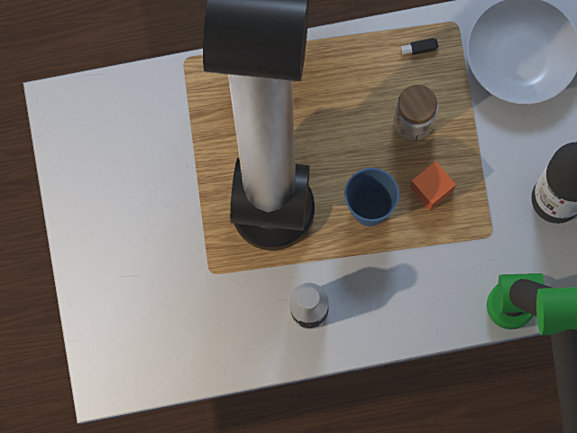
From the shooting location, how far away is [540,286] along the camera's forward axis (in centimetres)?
181.4

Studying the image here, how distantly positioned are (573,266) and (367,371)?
2.218 feet

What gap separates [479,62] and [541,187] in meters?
0.238

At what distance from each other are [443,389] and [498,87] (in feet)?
2.420

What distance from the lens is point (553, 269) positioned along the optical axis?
7.053 feet

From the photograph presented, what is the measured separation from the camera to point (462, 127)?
7.204 feet

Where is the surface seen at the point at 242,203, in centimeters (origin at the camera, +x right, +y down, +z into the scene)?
(-6.3, -1.8, 202.8)

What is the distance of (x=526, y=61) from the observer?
221.1cm

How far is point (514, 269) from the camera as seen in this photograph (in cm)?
215.1

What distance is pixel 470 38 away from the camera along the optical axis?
2.184 meters

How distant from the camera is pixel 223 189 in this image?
7.171 ft

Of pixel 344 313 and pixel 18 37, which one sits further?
pixel 18 37

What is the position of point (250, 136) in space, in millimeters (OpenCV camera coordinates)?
(-46, -96, 1758)

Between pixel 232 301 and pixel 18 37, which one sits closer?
pixel 232 301

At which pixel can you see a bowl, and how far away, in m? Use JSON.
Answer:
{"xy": [523, 50], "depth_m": 2.215}

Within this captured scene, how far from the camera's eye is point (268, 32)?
4.935 feet

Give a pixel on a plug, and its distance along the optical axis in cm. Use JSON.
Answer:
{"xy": [420, 46], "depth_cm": 220.9}

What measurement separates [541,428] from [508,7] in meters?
0.871

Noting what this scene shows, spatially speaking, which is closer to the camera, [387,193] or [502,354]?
[387,193]
